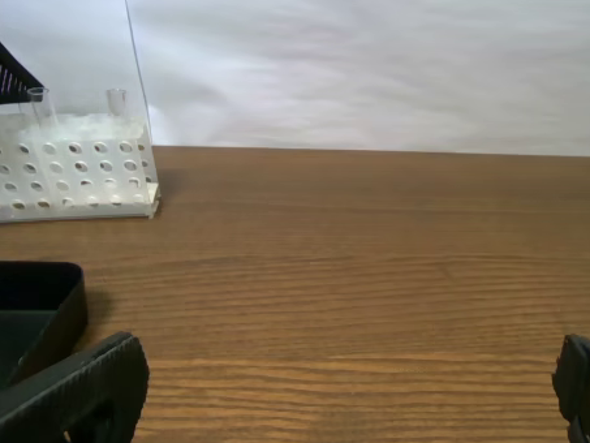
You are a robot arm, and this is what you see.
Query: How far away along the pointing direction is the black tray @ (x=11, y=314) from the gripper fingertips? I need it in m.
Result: 0.146
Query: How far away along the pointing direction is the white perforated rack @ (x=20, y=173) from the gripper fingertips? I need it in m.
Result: 0.276
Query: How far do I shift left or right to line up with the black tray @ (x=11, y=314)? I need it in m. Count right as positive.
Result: -0.269
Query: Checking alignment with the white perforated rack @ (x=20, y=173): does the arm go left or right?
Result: left
